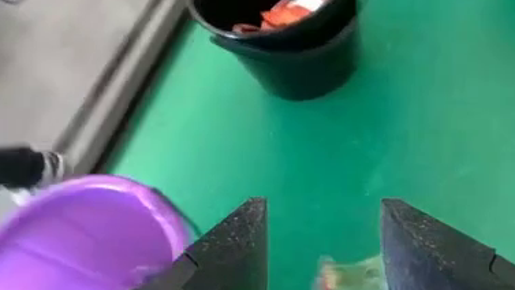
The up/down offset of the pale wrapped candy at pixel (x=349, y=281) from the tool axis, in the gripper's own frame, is 15.6 cm down.
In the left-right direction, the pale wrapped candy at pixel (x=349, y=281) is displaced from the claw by 3.7 cm to the right.
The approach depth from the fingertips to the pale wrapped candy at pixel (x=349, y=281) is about 17.8 cm.
